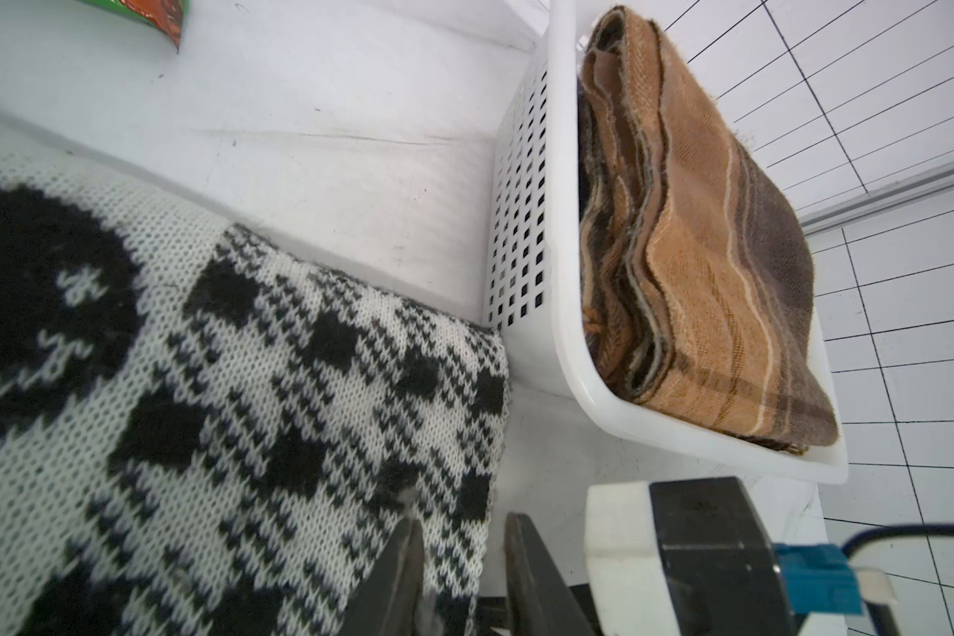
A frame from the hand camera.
In tool terms, how much left/right and up/down until the tool tip points at the white basket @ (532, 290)?
Right 0.042m, up 0.021m
Please estimate how far the white basket lies ahead of the gripper tips along its pointing axis.
Around 0.102m
